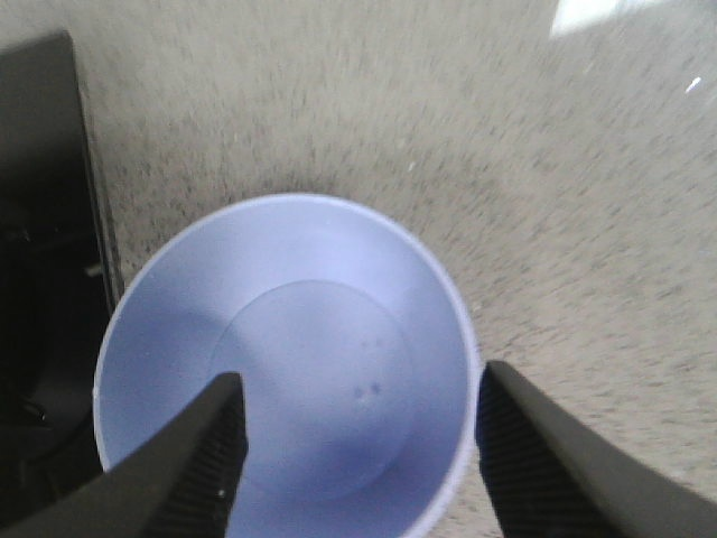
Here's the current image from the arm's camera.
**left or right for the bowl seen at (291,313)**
In this image, the bowl seen at (291,313) sits on the gripper's left.

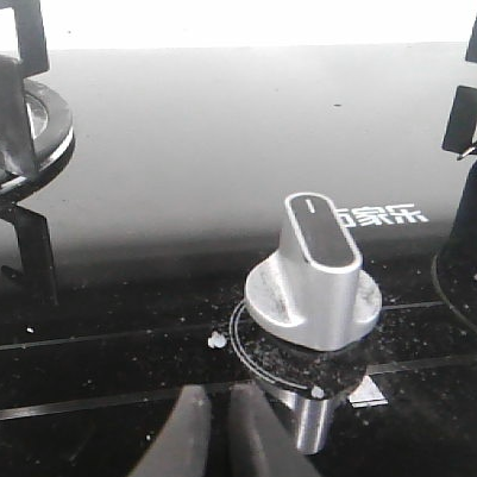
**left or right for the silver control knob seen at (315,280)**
In this image, the silver control knob seen at (315,280) sits on the gripper's right.

